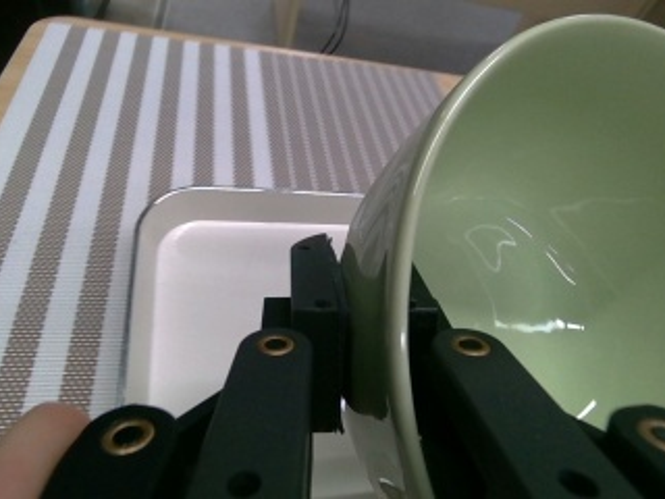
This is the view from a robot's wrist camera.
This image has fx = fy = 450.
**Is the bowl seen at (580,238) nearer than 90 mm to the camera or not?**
no

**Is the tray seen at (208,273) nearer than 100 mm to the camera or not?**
no

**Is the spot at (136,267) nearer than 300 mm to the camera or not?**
yes

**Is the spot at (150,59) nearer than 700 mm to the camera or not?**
yes

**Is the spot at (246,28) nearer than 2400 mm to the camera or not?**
yes

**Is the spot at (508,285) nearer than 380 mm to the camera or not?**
yes

